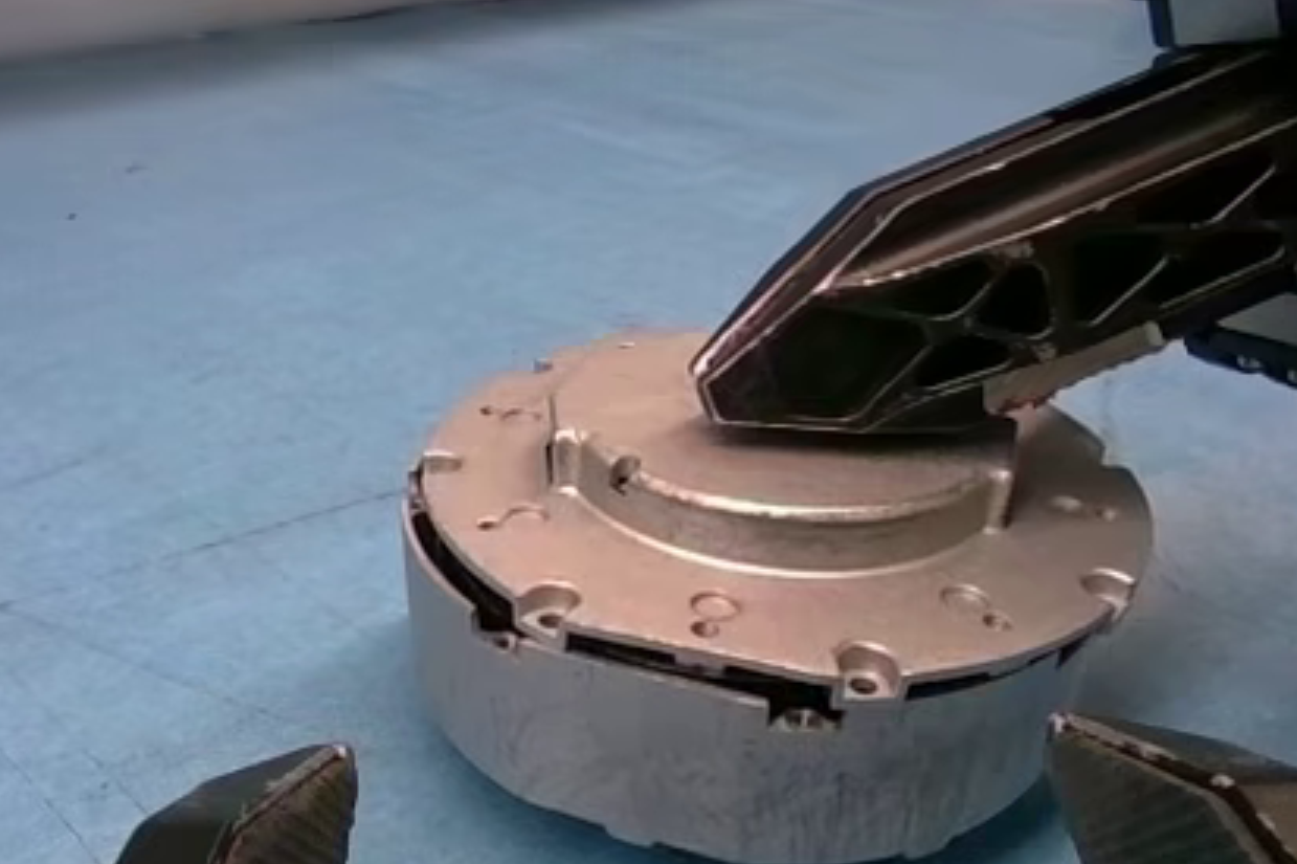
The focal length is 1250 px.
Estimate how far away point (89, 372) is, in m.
0.253
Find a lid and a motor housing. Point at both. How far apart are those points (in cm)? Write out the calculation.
Lid: at (789, 519), depth ≈ 13.7 cm
Motor housing: at (742, 739), depth ≈ 12.8 cm
Difference across the image ≈ 2.4 cm
Depth difference = 13.7 − 12.8 = 0.9 cm
Distance = √(difference across the image² + depth difference²) = √(2.4² + 0.9²) = 2.6 cm
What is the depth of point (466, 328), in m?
0.278
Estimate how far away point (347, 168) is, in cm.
37.7
